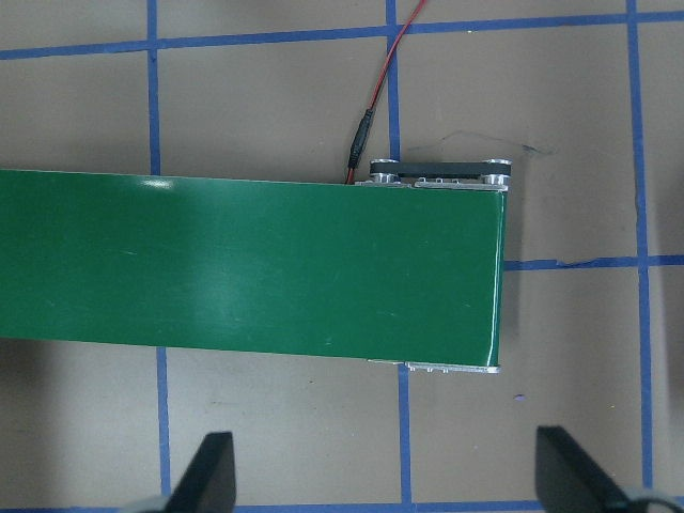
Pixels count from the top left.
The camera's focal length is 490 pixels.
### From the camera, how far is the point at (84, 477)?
51.3 centimeters.

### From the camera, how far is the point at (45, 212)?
43.8 centimeters.

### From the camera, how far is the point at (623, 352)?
49.2 centimeters.

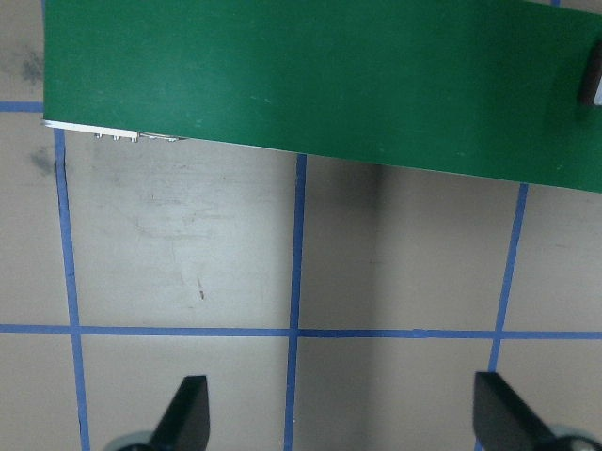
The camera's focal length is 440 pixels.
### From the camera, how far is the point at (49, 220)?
45.4 centimeters.

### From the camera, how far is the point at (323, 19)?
35.4 centimeters.

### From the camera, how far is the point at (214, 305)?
48.8 centimeters.

